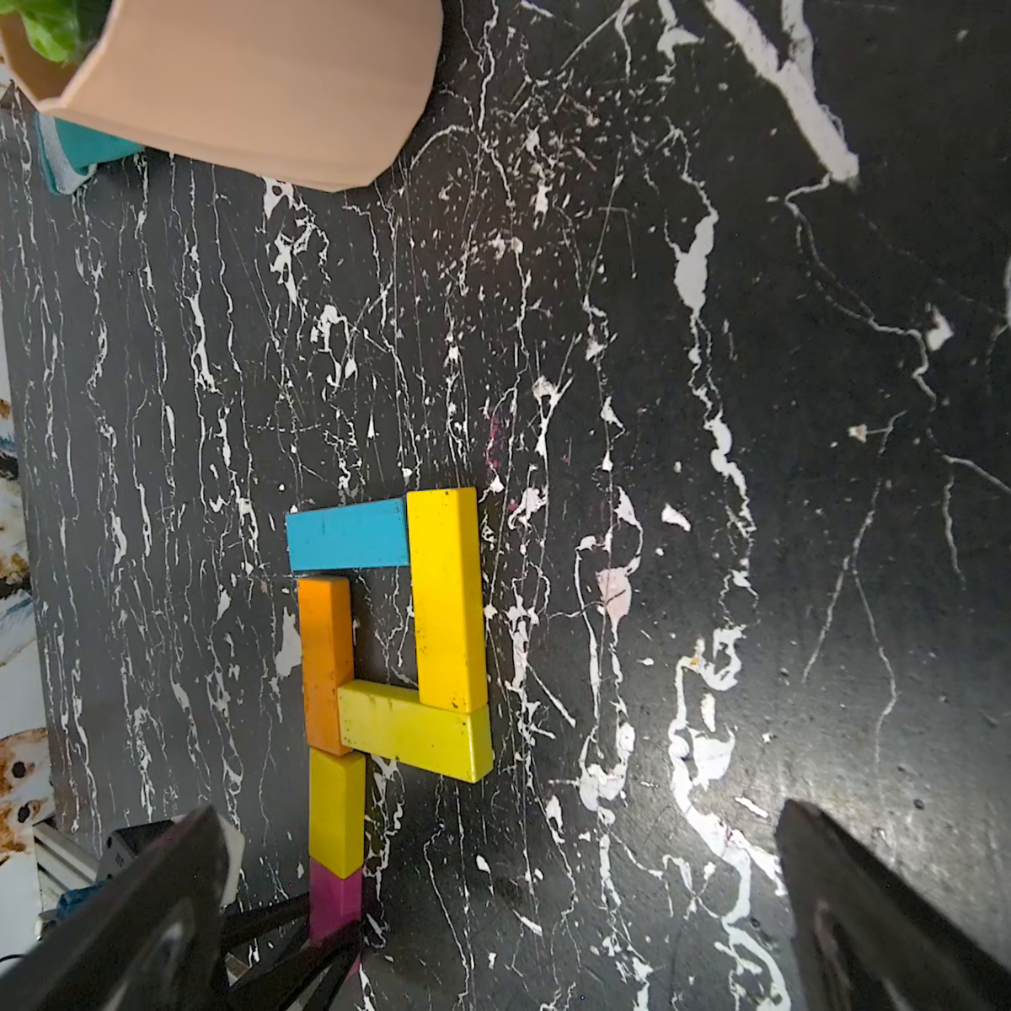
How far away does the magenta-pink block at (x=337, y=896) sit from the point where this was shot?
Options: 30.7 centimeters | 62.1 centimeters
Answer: 30.7 centimeters
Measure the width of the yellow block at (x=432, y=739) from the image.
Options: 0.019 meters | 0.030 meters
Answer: 0.030 meters
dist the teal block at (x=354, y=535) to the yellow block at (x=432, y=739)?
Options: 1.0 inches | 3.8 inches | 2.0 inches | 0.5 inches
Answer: 3.8 inches
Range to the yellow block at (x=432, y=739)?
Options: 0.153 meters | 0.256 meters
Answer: 0.256 meters
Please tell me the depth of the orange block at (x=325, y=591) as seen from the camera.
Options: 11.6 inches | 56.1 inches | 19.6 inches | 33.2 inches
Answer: 11.6 inches
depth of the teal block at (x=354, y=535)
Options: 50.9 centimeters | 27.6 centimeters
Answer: 27.6 centimeters
